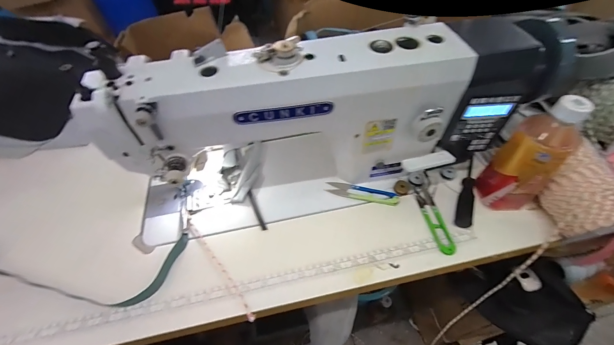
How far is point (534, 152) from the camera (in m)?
0.333
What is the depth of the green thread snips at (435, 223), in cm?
41.6
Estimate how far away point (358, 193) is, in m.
0.445
